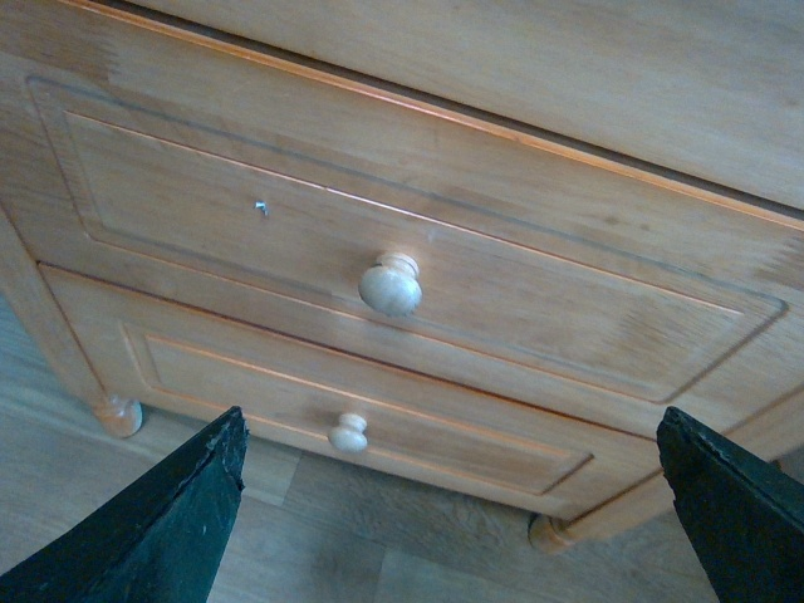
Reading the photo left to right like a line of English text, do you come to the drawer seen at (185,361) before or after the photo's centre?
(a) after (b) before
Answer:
b
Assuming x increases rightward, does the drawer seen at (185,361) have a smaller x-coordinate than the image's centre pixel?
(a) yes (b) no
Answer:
a
